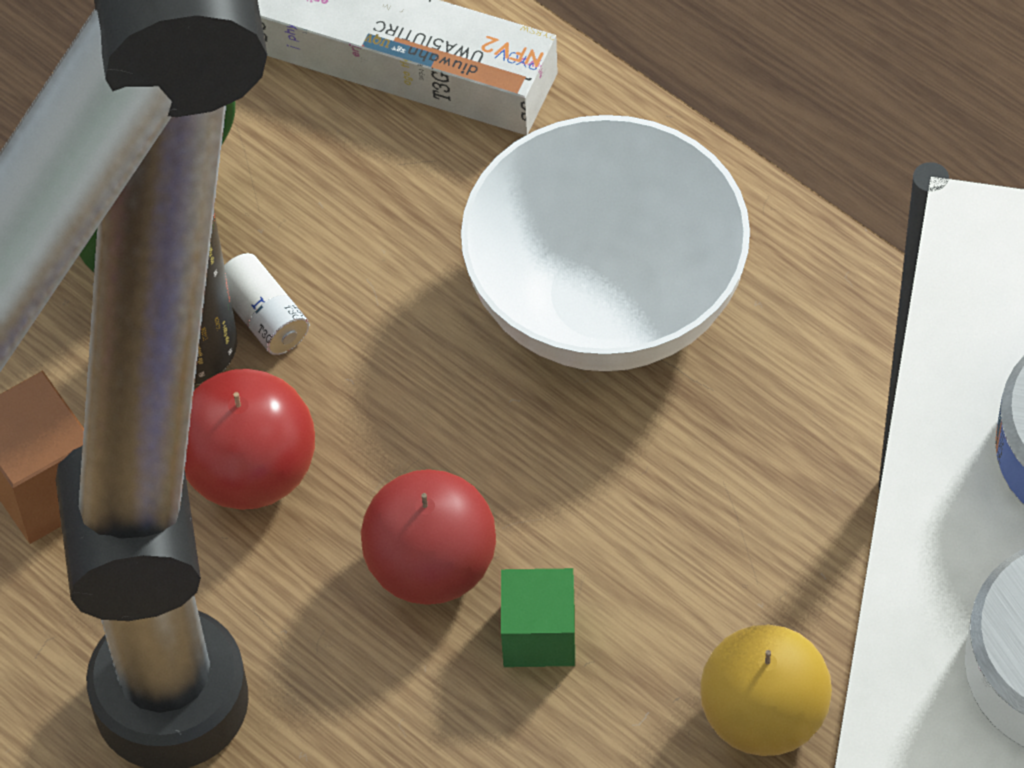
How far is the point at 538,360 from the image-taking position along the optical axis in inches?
71.10

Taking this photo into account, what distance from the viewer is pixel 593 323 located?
1812 millimetres

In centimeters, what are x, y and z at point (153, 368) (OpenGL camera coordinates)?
(-14.5, 0.6, -141.6)

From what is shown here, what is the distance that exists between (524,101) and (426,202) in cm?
7.5

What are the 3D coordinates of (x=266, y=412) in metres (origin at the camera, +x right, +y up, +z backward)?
(-0.120, -0.014, -1.721)

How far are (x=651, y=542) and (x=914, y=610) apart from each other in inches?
13.42

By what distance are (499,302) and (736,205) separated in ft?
0.43

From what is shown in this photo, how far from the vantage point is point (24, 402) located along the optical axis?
1.73 meters

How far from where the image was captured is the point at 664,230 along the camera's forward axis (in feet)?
6.01

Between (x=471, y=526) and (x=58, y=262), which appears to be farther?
(x=471, y=526)

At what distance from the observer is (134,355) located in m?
1.41

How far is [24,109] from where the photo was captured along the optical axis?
3.03 meters

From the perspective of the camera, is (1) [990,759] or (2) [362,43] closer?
(1) [990,759]

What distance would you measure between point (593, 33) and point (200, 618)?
56.67 inches

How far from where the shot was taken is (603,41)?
3048 mm

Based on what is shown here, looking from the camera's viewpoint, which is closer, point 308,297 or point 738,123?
point 308,297

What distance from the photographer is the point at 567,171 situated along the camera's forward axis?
183.0 cm
